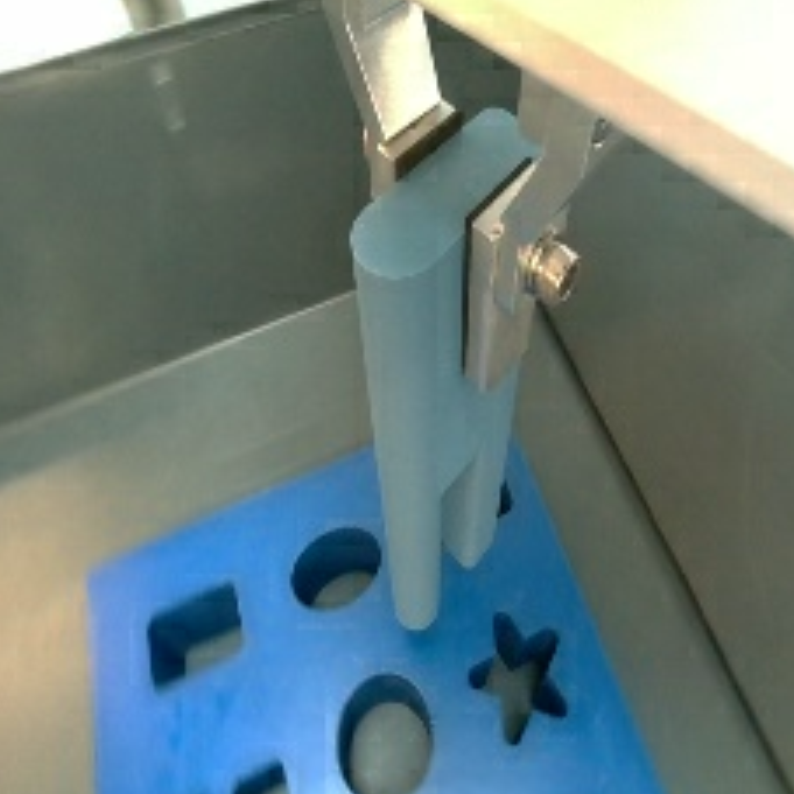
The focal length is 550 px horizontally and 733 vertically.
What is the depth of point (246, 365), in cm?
38.5
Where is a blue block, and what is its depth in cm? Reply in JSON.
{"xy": [183, 753], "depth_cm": 24.0}
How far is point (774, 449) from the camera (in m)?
0.290
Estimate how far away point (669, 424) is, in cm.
33.1
